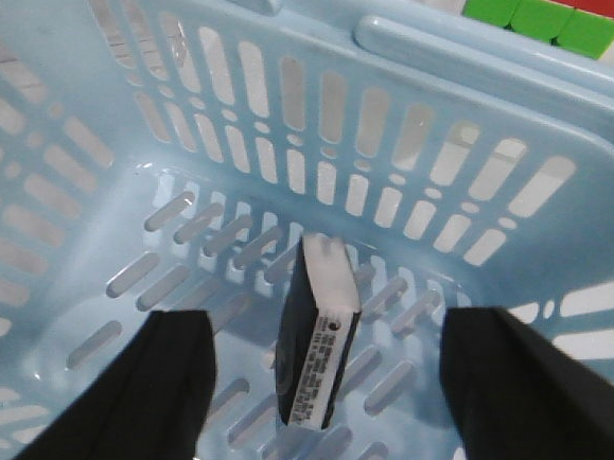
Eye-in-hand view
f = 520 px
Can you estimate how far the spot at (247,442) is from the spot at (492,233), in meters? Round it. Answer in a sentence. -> Measured in 3D, the distance from the spot at (492,233) to the spot at (247,442) is 0.18 metres.
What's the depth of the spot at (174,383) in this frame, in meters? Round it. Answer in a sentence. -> The distance from the camera to the spot at (174,383) is 0.09 metres.
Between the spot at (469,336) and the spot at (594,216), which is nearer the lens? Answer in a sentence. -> In this photo, of the spot at (594,216) and the spot at (469,336), the one closer to the camera is the spot at (469,336).
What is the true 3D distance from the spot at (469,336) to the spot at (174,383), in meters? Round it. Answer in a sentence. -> The distance of the spot at (469,336) from the spot at (174,383) is about 0.06 metres.
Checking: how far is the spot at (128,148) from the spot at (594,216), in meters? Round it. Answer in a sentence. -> A string stretched from the spot at (128,148) to the spot at (594,216) would measure 0.27 metres.
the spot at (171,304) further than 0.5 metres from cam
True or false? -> False.
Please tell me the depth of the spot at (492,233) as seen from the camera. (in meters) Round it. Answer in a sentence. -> The estimated depth of the spot at (492,233) from the camera is 0.27 metres.
